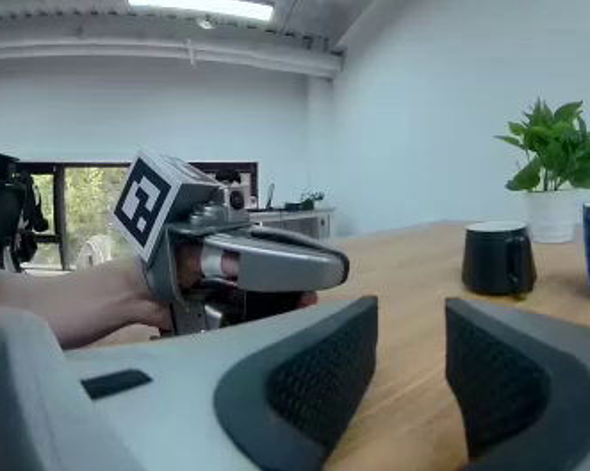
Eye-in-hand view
If I drew a straight line from the point at column 246, row 123 to the point at column 394, row 134, how long would it be?
(A) 0.85m (B) 1.90m (C) 2.84m (D) 1.27m
B
How far does the point at column 232, row 154 lie from the point of view of this shot?
(A) 3.11m (B) 4.63m (C) 10.23m (D) 6.88m
A
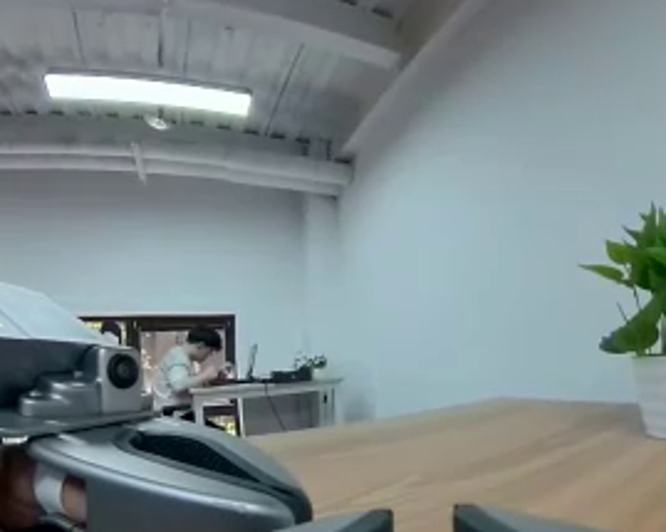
If I drew a straight line from the point at column 328, row 214 to the point at column 194, row 122, how long would it be?
(A) 0.61m (B) 0.91m (C) 0.40m (D) 1.37m
D
How far does the point at column 328, row 214 lie from the point of view of this shot?
(A) 3.34m (B) 4.90m
A
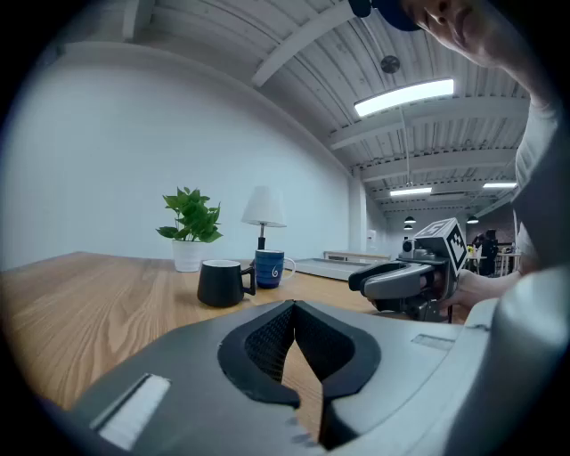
If I drew a straight line from the point at column 366, row 292 to the point at column 372, row 309, how long would it be?
(A) 0.02m (B) 0.06m (C) 0.03m (D) 0.12m
D
How far does the point at column 338, row 293 lie from the point of view of this shot?
(A) 0.98m (B) 0.45m (C) 0.66m (D) 0.30m
D
